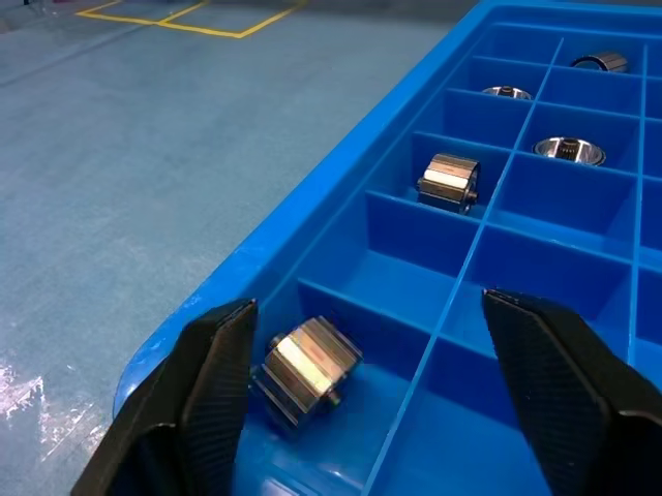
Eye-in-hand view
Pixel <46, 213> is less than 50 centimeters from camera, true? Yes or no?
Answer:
Yes
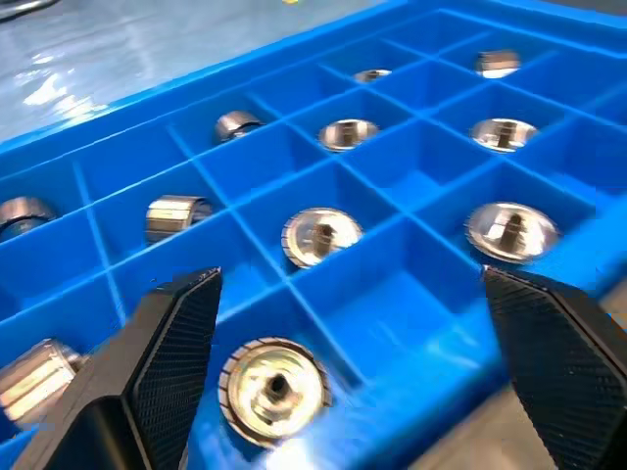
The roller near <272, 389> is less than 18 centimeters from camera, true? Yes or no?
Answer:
Yes
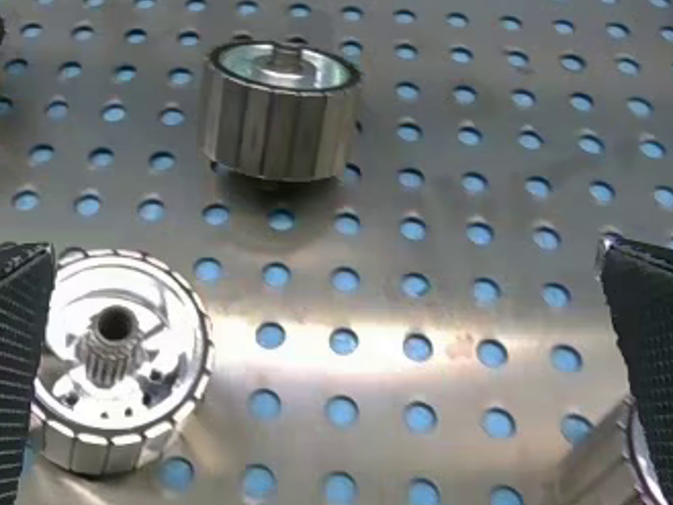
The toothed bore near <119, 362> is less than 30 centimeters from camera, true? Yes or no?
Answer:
Yes
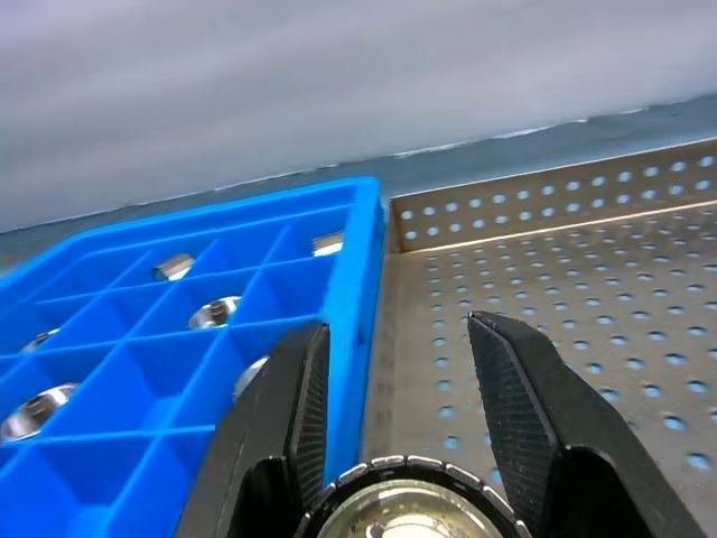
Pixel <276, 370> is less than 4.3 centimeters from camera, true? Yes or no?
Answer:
No
